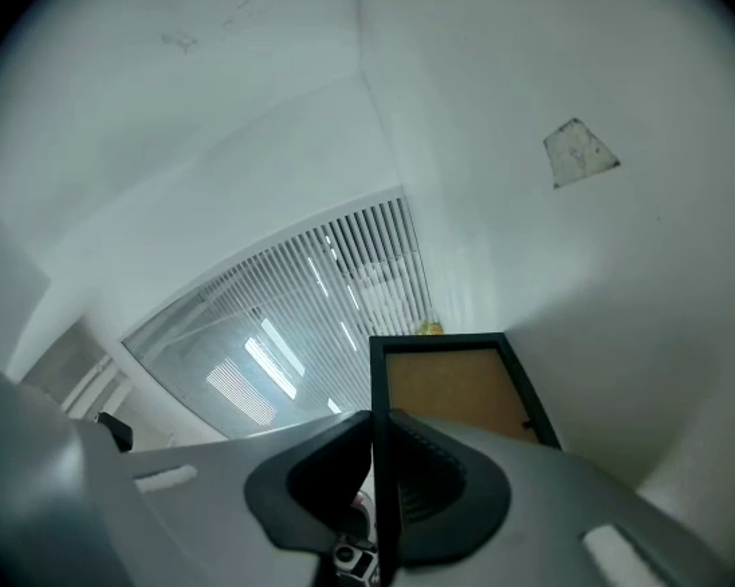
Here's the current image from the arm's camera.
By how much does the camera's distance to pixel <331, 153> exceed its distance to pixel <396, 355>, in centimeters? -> around 32.6 centimetres
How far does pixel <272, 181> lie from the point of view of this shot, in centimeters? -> around 48.2 centimetres
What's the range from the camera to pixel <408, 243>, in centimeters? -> around 55.1 centimetres
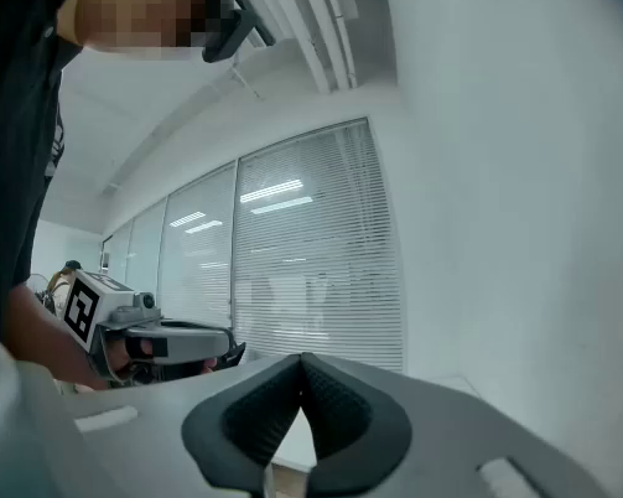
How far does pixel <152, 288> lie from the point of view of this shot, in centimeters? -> around 172.2 centimetres
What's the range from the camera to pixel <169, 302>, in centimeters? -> around 156.4 centimetres
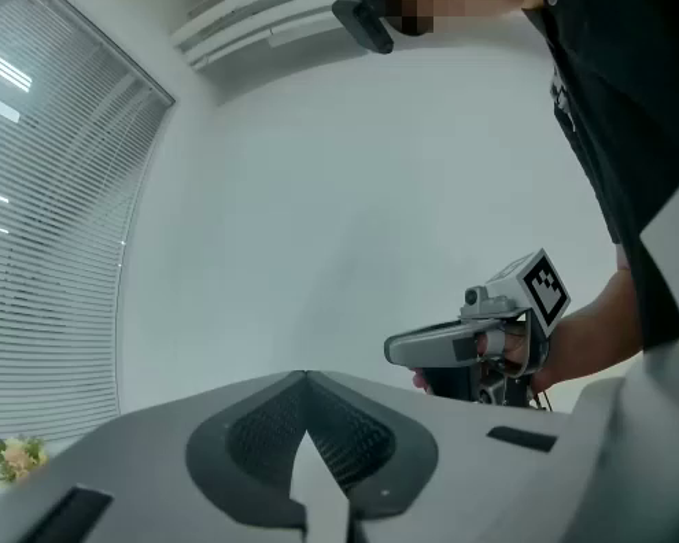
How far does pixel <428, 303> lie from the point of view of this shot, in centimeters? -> around 63.9 centimetres
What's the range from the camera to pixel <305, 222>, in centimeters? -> around 77.6 centimetres
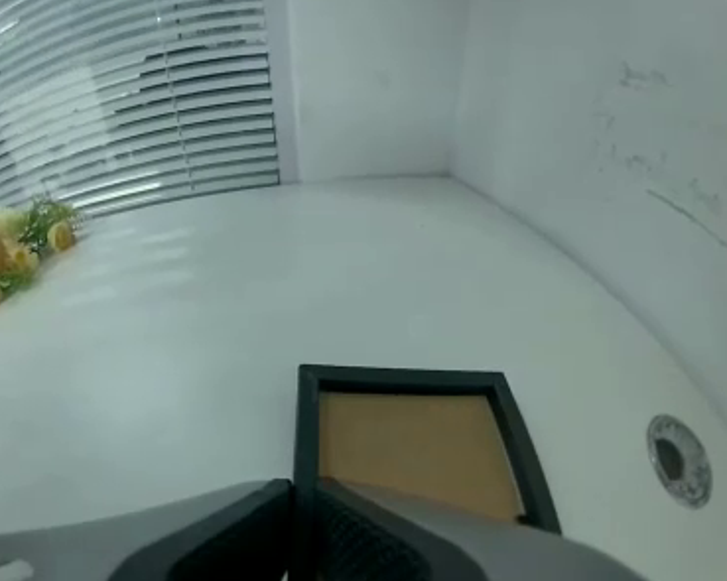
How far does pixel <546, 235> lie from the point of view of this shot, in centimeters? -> around 37.5 centimetres
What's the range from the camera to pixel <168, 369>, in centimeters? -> around 15.9 centimetres
